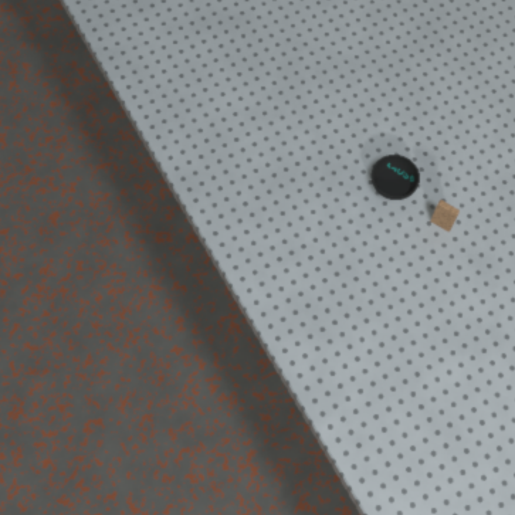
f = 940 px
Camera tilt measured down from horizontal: 69 degrees
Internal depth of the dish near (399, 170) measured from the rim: 1.7 centimetres
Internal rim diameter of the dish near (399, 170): 5.4 centimetres
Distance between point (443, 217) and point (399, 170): 8.9 centimetres
